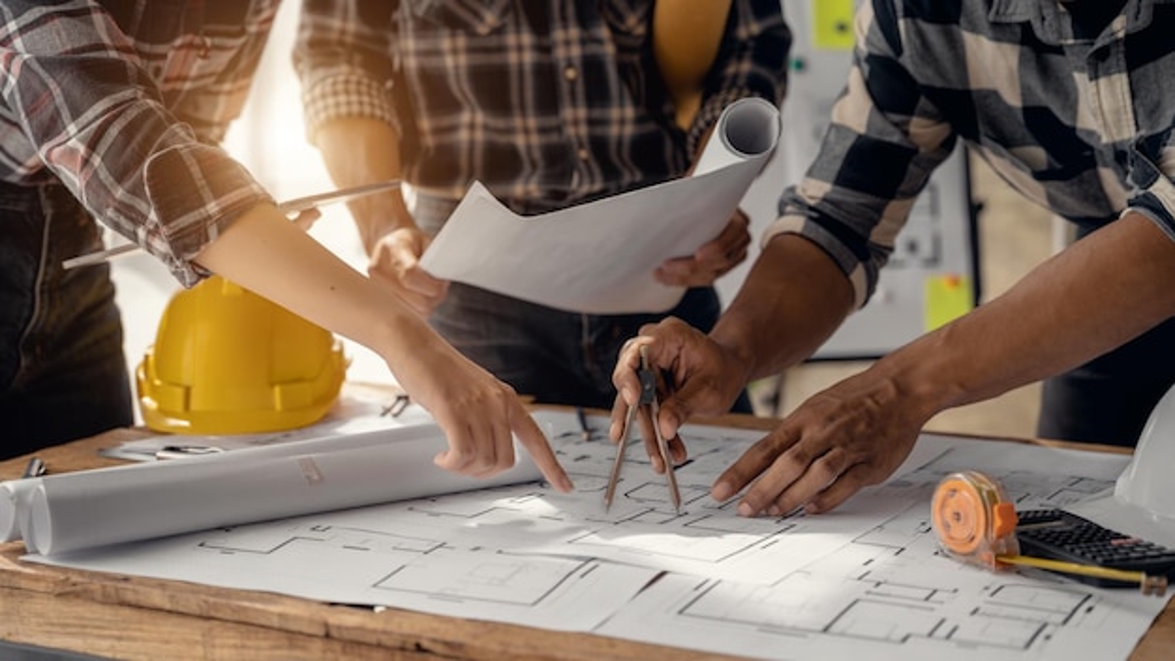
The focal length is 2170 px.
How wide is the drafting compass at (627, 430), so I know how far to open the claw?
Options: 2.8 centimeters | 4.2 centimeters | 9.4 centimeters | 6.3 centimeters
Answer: 4.2 centimeters
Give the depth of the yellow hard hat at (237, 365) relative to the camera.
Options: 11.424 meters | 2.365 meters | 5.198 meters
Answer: 2.365 meters
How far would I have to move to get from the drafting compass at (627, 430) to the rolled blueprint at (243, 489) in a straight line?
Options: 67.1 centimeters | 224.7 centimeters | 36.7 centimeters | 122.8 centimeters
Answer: 36.7 centimeters
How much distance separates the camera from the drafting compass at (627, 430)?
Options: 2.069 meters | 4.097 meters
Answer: 2.069 meters
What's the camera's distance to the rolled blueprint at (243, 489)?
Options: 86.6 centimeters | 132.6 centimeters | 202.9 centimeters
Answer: 202.9 centimeters
